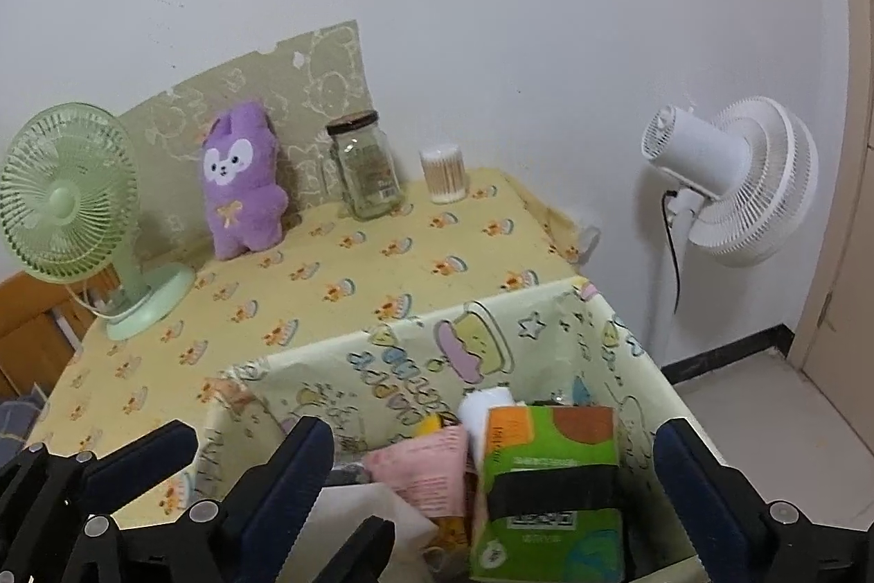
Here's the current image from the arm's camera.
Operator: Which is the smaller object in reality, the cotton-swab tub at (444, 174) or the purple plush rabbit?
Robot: cotton-swab tub
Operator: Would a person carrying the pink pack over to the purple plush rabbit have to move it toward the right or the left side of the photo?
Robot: left
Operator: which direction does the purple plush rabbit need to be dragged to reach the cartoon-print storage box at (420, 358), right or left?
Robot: right
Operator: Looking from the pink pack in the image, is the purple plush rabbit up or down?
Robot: up
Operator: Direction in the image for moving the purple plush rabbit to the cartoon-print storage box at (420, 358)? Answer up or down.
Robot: down
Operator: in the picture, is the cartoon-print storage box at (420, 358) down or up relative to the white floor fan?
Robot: down
